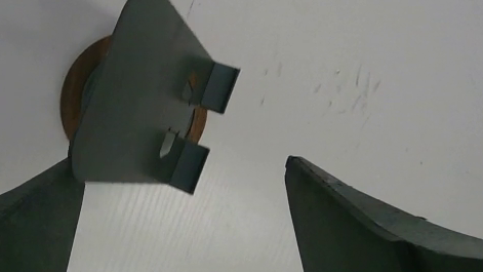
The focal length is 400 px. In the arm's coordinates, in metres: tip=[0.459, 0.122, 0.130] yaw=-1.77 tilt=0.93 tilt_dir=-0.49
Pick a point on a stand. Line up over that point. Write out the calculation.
Stand: pixel (141, 103)
Going straight down, the gripper lands at: (159, 157)
Error right in the image ≈ -0.015 m
Error up in the image ≈ 0.024 m
Image right, in the arm's axes = (cos(yaw), sin(yaw)) = (cos(-1.77), sin(-1.77)) = (-0.198, -0.980)
Image up, in the arm's axes = (-sin(yaw), cos(yaw)) = (0.980, -0.198)
Move = error right · image right + error up · image up = -0.015 · (-0.198, -0.980) + 0.024 · (0.980, -0.198) = (0.026, 0.010) m
New position = tip + move = (0.459, 0.122) + (0.026, 0.010) = (0.485, 0.132) m
Length of the move = √(0.026² + 0.010²) = 0.028 m
Lined up already (within 0.02 m)? 0.028 ≥ 0.02, so no
